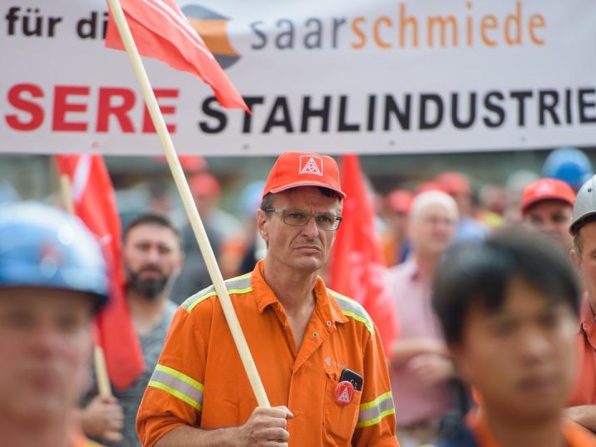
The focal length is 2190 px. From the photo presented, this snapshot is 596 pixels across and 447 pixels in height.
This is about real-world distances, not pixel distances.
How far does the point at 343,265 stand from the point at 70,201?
10.3 feet

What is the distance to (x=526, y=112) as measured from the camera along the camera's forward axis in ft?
40.8

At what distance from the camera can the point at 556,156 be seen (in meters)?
17.9

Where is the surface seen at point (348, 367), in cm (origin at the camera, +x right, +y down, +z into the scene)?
(21, 61, 919)

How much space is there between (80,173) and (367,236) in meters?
2.42

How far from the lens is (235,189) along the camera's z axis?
2072 inches

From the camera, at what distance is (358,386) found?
9155 mm

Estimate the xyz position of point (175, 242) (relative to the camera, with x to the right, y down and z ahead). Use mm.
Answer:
(-837, 133, 14902)

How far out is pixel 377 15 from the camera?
1258 centimetres

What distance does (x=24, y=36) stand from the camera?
38.4ft

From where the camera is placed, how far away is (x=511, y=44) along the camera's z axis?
12.5 m

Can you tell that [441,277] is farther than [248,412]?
No

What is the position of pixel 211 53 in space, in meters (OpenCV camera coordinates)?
(-0.47, -0.92, 11.88)

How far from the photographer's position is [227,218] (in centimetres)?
4369

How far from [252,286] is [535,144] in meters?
3.46

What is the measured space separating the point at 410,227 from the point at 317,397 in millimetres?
9787

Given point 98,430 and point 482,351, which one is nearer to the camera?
point 482,351

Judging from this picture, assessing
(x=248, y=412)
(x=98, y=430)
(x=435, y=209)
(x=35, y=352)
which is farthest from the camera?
(x=435, y=209)

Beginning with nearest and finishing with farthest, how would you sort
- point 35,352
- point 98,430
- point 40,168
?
point 35,352 < point 98,430 < point 40,168

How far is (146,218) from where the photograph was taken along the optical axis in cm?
1493

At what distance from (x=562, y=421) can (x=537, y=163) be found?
47.4 meters

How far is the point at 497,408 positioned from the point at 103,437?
7807 mm

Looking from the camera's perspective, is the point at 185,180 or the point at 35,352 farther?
the point at 185,180
